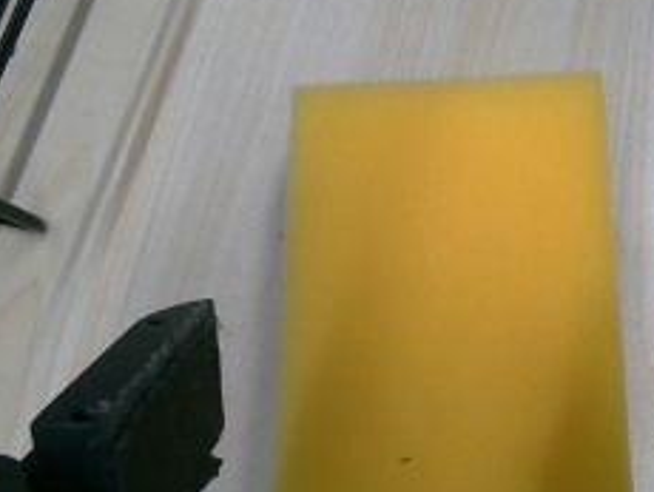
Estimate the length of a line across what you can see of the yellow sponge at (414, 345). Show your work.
Real span: about 6.8 cm
Edges: (282, 345), (621, 345)
Span in pixels = 621 - 282 = 339 px
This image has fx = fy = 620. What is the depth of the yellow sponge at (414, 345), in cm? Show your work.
Distance from the camera = focal length * real span / span in pixels = 620 * 6.8 / 339 = 12.4 cm
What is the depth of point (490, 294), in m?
0.125
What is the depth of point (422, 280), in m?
0.127
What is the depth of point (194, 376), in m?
0.086
